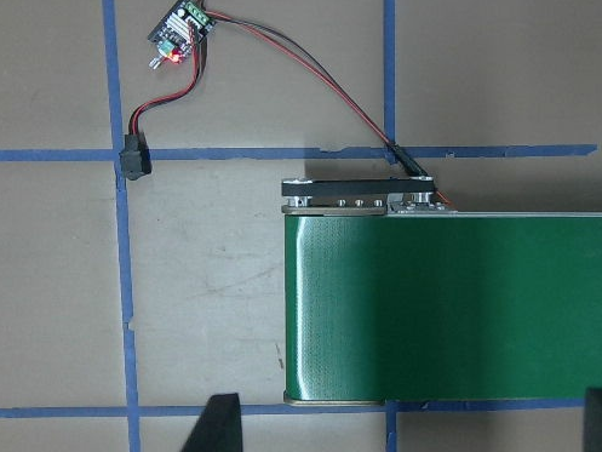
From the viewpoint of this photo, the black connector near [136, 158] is 478 millimetres away.
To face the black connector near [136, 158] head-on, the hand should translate 209 millimetres left and 59 millimetres up.
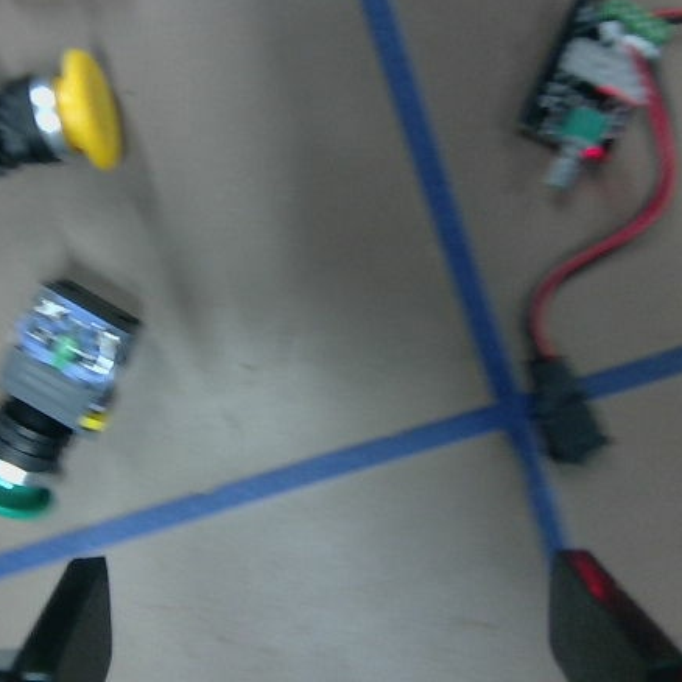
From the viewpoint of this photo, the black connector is 270 millimetres away.
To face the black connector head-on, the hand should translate 97 millimetres right and 7 millimetres up.
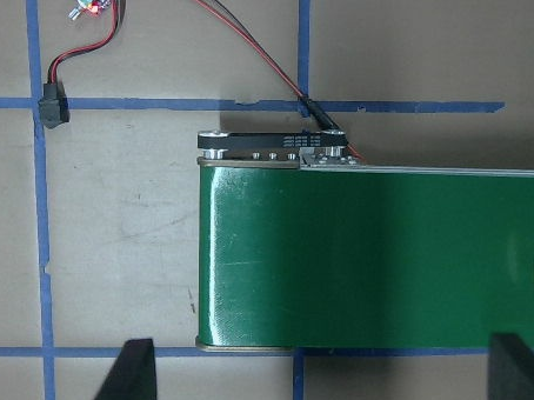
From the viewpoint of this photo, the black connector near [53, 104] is 474 millimetres away.
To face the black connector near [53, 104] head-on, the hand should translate 207 millimetres left and 64 millimetres up.
